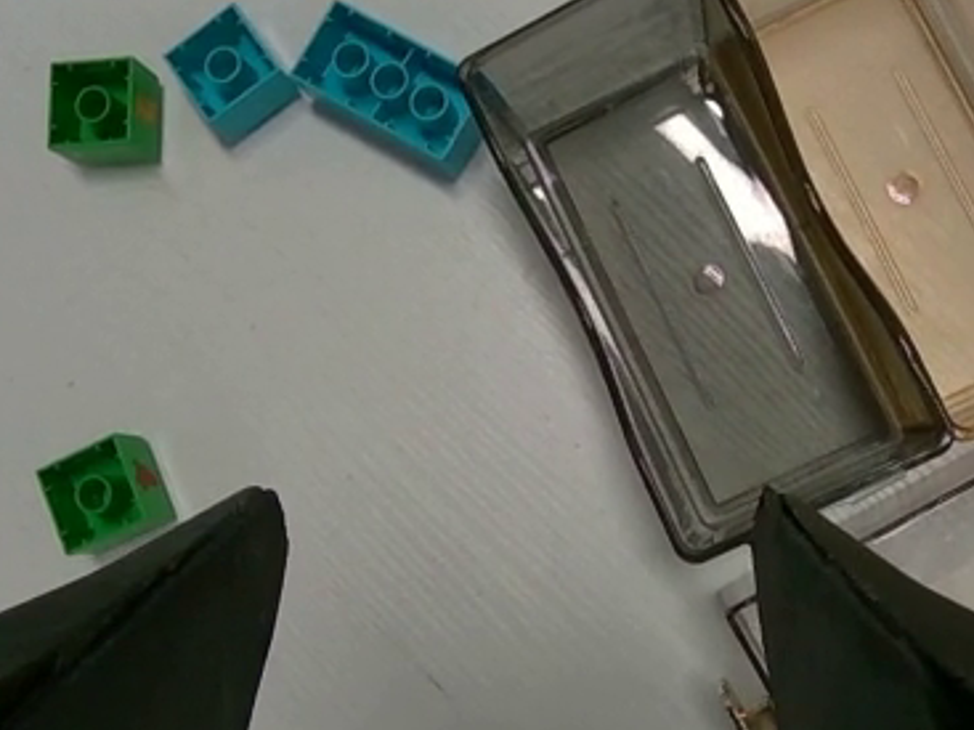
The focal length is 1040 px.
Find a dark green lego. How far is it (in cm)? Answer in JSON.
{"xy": [110, 497], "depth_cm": 34.9}
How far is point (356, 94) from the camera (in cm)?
35.9
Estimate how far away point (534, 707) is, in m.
0.35
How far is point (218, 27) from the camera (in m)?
0.36
